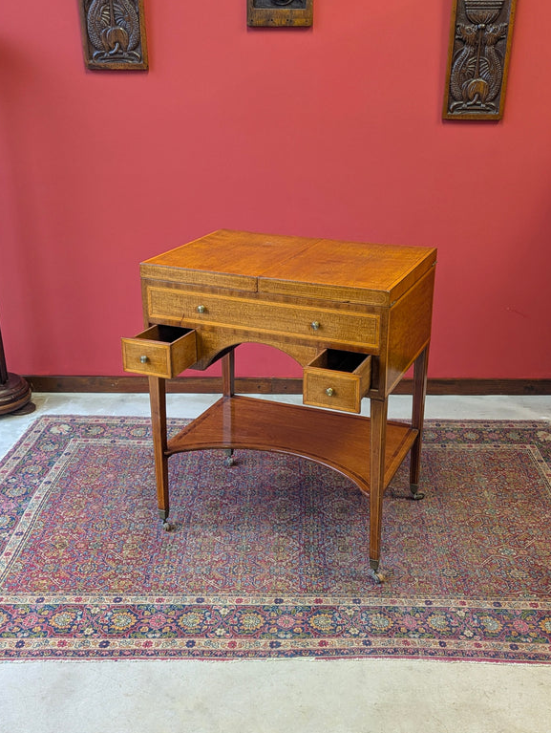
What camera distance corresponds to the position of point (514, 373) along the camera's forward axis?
3.62 m

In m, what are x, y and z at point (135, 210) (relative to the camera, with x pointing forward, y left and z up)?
(3.40, 0.64, 0.71)

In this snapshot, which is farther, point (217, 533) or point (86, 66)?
point (86, 66)

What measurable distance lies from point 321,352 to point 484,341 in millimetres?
1703

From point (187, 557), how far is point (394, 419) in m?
1.32

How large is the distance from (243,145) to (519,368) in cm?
168

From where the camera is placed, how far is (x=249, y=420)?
8.94 ft

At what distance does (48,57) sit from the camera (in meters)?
3.21

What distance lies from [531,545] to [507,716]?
0.75 metres

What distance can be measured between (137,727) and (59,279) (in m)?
2.27

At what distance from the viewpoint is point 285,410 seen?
9.16ft

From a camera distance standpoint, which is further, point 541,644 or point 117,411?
point 117,411

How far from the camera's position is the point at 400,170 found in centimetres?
331

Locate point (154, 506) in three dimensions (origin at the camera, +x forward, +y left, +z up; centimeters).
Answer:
(268, 44, -51)

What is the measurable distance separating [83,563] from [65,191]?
1.78 m

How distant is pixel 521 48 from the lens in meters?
3.12

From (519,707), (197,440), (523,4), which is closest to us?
(519,707)

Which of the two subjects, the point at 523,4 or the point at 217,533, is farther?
the point at 523,4

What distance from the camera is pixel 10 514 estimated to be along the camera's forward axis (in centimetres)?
262

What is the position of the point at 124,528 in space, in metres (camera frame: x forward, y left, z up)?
(2.55, 0.52, -0.56)

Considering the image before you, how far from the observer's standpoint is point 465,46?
10.2 ft

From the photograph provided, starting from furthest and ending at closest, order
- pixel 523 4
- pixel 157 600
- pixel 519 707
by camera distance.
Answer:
pixel 523 4, pixel 157 600, pixel 519 707

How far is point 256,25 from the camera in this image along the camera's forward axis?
3.11 m
